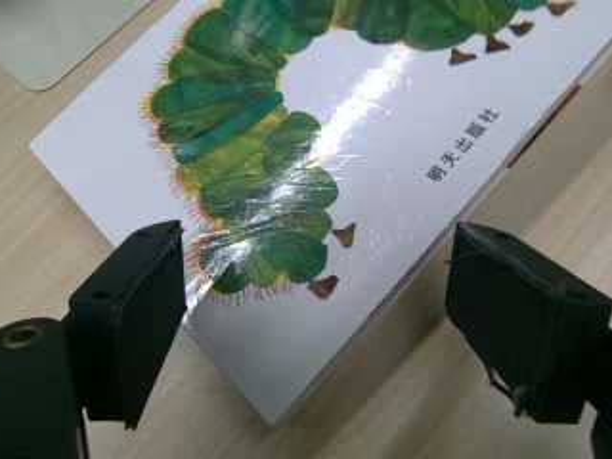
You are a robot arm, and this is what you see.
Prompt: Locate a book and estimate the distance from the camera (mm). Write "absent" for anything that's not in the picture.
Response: x=337, y=144, 114 mm

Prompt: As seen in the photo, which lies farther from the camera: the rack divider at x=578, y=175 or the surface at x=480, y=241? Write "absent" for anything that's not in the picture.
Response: absent

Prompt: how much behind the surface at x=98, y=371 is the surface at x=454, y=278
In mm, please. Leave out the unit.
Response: 30

